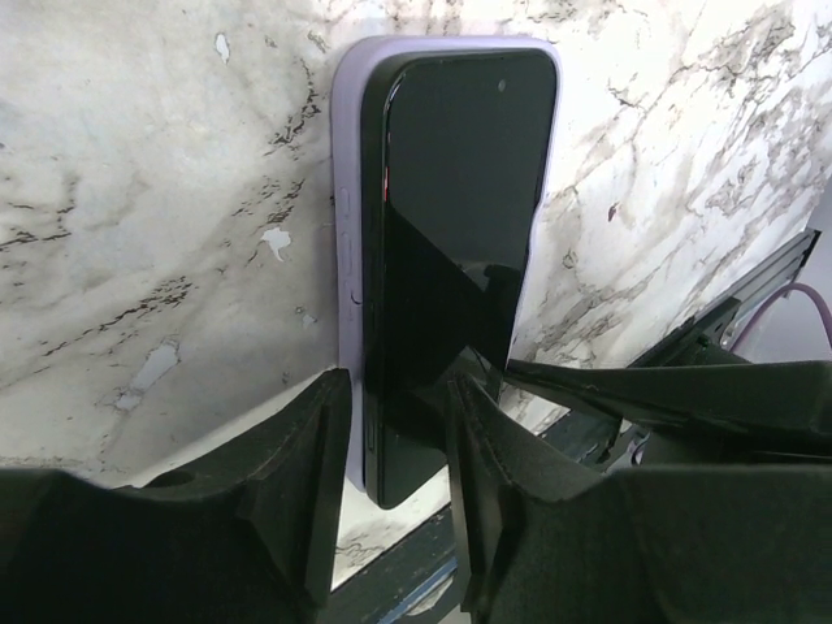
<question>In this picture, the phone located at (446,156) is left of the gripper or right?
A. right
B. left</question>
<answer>A</answer>
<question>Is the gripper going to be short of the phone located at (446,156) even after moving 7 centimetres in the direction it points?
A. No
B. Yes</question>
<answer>A</answer>
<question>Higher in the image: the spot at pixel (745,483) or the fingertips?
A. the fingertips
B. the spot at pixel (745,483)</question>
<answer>A</answer>
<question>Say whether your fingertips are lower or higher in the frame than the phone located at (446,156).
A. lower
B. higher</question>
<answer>A</answer>
